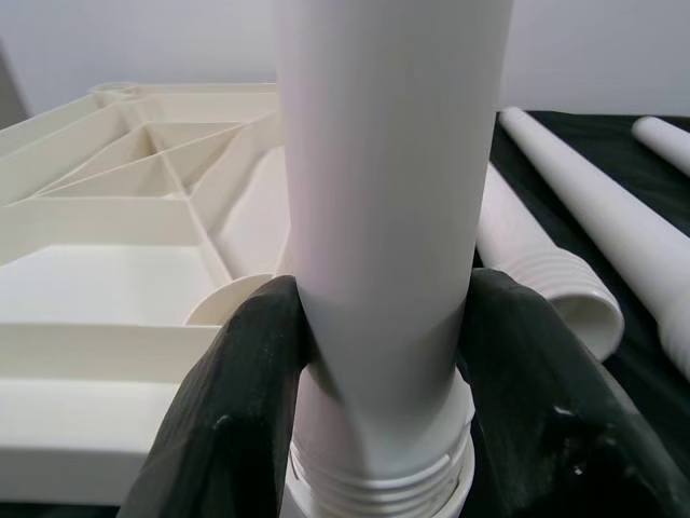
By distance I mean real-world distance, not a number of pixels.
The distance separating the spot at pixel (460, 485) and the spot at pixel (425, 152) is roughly 78 mm.
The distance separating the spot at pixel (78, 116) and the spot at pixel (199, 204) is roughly 228 mm.
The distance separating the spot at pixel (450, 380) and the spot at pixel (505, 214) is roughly 175 mm.
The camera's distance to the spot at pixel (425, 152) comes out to 64 mm.
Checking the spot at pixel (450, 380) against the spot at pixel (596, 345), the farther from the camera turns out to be the spot at pixel (596, 345).
